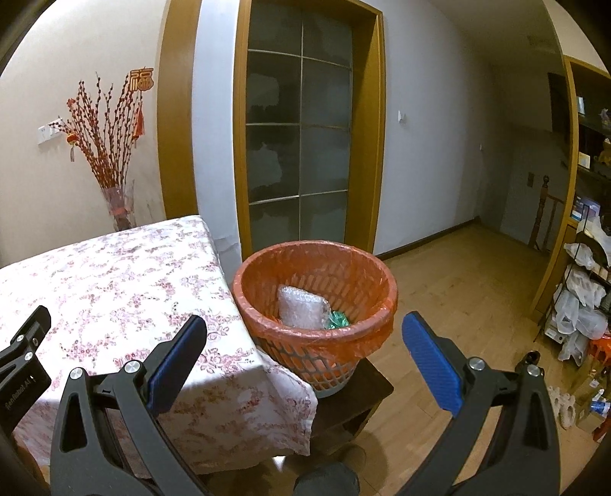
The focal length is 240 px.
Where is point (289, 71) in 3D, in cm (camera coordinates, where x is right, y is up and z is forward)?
(-10.2, 114.5, 121.6)

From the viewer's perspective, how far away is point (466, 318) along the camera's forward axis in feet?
4.180

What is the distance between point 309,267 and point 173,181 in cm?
79.2

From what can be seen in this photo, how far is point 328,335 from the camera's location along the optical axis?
28.1cm

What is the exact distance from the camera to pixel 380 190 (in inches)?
63.80

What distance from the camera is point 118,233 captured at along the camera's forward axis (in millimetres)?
555

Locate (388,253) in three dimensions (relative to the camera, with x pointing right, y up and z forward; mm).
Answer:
(739, -45, 2006)

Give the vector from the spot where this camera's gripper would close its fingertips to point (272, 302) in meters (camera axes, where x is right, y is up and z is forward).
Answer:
(-0.074, -0.084, 0.379)

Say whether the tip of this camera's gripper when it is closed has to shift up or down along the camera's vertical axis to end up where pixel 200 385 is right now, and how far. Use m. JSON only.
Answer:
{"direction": "down", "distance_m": 0.106}

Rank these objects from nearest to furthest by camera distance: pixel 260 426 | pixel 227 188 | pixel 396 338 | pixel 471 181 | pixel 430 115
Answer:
1. pixel 260 426
2. pixel 227 188
3. pixel 396 338
4. pixel 430 115
5. pixel 471 181

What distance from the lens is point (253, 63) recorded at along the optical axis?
1.082m

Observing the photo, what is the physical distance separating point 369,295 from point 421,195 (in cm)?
188.8

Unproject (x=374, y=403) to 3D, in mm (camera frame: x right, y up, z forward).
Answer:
(161, -359, 439)

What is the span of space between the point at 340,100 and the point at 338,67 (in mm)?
276

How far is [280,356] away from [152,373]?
28.2cm

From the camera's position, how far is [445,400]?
2.38 inches

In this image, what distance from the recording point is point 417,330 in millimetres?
93

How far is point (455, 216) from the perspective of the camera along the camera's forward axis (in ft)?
8.540

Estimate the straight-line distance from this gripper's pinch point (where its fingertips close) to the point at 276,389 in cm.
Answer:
17.2

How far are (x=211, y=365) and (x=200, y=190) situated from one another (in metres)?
0.970

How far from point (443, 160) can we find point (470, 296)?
54.86 inches

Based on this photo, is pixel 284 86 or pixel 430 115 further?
pixel 430 115

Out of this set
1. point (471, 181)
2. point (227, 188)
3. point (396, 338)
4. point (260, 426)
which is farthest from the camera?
point (471, 181)

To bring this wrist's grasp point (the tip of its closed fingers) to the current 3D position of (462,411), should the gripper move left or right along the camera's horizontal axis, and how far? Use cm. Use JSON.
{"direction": "right", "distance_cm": 4.3}

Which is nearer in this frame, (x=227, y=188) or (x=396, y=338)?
(x=227, y=188)

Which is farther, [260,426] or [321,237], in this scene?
[321,237]

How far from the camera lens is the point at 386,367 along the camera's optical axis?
1.005 meters
